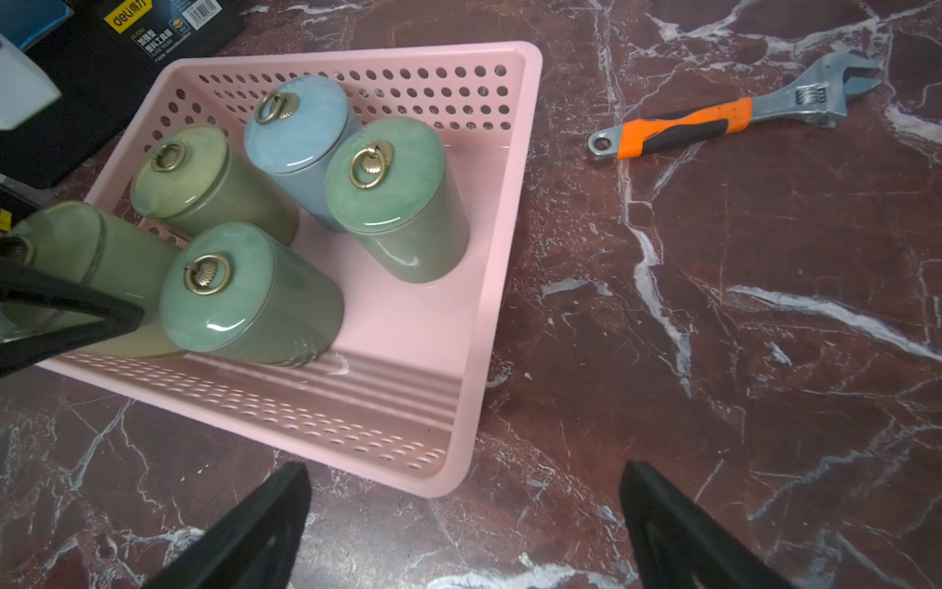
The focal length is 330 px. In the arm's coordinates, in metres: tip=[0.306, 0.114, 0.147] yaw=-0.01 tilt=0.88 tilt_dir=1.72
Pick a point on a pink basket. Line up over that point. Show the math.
Pink basket: pixel (501, 231)
Where the gripper would land: (502, 457)
Error right in the image ≈ 0.010 m
Error up in the image ≈ 0.106 m
Image right, in the arm's axes = (cos(yaw), sin(yaw)) = (cos(-0.01), sin(-0.01)) = (1.000, -0.010)
Image up, in the arm's axes = (-sin(yaw), cos(yaw)) = (0.010, 1.000)
Move = error right × image right + error up × image up = 0.010 × (1.000, -0.010) + 0.106 × (0.010, 1.000) = (0.011, 0.106) m
Target = tip + move = (0.306, 0.114) + (0.011, 0.106) = (0.317, 0.220) m
Length of the move = √(0.011² + 0.106²) = 0.107 m
Lined up before the move (within 0.02 m)? 0.107 ≥ 0.02, so no
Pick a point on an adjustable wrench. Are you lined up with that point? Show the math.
Adjustable wrench: pixel (714, 120)
Where the gripper would land: (502, 457)
Error right in the image ≈ 0.170 m
Error up in the image ≈ 0.219 m
Image right, in the arm's axes = (cos(yaw), sin(yaw)) = (cos(-0.01), sin(-0.01)) = (1.000, -0.010)
Image up, in the arm's axes = (-sin(yaw), cos(yaw)) = (0.010, 1.000)
Move = error right × image right + error up × image up = 0.170 × (1.000, -0.010) + 0.219 × (0.010, 1.000) = (0.172, 0.217) m
Target = tip + move = (0.306, 0.114) + (0.172, 0.217) = (0.478, 0.331) m
Length of the move = √(0.172² + 0.217²) = 0.277 m
Lined up (within 0.02 m)? 0.277 ≥ 0.02, so no
